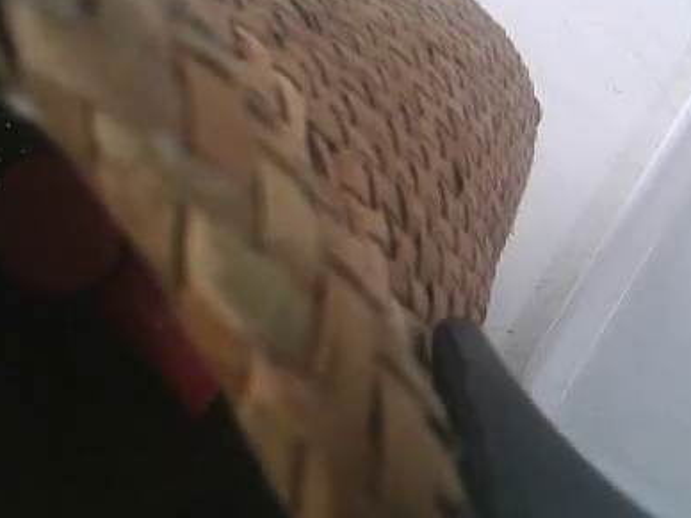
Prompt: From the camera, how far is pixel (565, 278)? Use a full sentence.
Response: From the viewpoint of this photo, pixel (565, 278) is 348 millimeters away.

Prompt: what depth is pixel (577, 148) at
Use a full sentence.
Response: The estimated depth of pixel (577, 148) from the camera is 355 millimeters.

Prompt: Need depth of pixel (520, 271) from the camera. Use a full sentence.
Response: The camera is separated from pixel (520, 271) by 353 millimeters.

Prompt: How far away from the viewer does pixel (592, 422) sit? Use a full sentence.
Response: The distance from the camera to pixel (592, 422) is 337 millimeters.

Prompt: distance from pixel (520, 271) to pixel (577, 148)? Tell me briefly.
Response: Straight-line distance, pixel (520, 271) to pixel (577, 148): 56 millimeters.

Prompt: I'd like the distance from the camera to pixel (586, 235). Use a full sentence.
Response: Pixel (586, 235) lies at roughly 349 millimeters from the camera.

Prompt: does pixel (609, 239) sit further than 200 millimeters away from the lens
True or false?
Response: True

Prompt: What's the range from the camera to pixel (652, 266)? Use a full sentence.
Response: From the lens, pixel (652, 266) is about 341 millimeters away.

